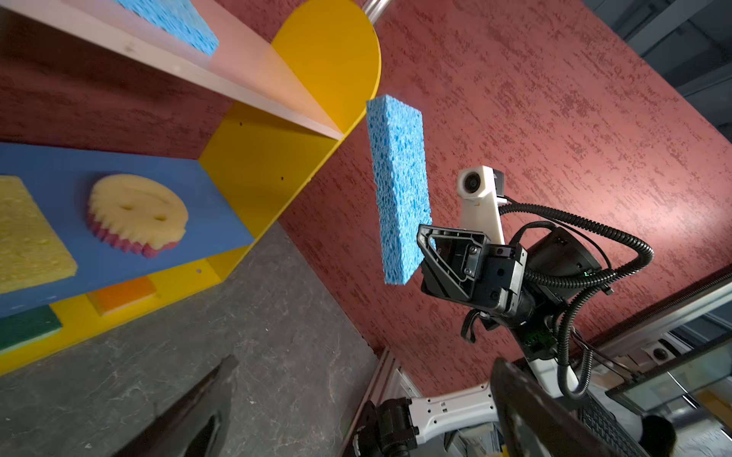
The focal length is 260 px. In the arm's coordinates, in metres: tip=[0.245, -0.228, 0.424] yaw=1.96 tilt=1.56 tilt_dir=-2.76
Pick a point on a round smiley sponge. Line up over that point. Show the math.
Round smiley sponge: at (138, 214)
Spot straight below the gripper: below the image
Gap right in the image ≈ -0.172 m
Gap up in the image ≈ 0.238 m
Image right, in the arm's axes = (cos(yaw), sin(yaw)) = (cos(1.96), sin(1.96)) = (-0.379, 0.925)
Image up, in the arm's axes = (-sin(yaw), cos(yaw)) = (-0.925, -0.379)
Move = gap right × image right + gap up × image up = -0.172 × (-0.379, 0.925) + 0.238 × (-0.925, -0.379) = (-0.155, -0.249) m
Target = tip + move = (0.245, -0.228) + (-0.155, -0.249) = (0.090, -0.477) m
Distance to move = √((-0.155)² + (-0.249)²) = 0.293 m
Lined up before the move (within 0.02 m)? 0.293 ≥ 0.02, so no
